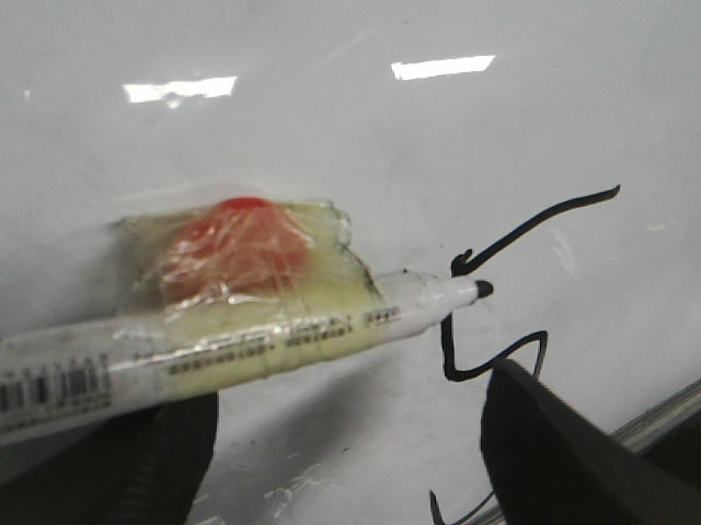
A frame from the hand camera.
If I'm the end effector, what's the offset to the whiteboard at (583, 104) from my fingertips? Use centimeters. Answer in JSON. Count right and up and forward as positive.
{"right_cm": 6.8, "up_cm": 5.4, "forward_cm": 6.2}
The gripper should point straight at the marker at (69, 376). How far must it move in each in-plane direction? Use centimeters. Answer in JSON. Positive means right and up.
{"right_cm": -4.2, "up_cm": 2.5}
